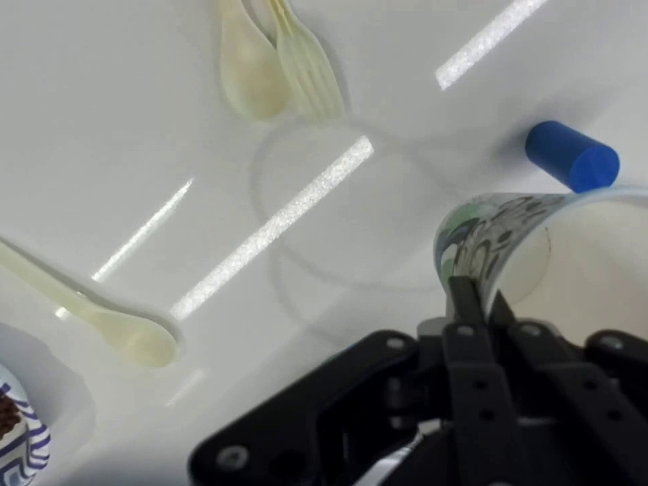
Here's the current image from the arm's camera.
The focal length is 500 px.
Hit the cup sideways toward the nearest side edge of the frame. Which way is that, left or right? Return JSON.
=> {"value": "right"}
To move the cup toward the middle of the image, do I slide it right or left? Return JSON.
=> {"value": "left"}
